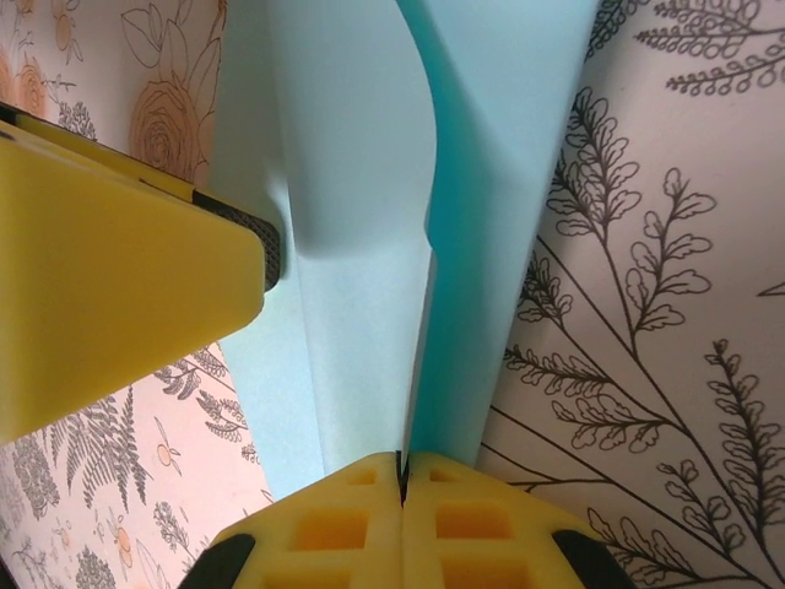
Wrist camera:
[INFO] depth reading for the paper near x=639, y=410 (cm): 7.1
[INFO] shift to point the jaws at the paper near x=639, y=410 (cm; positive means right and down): +3.5, -2.6
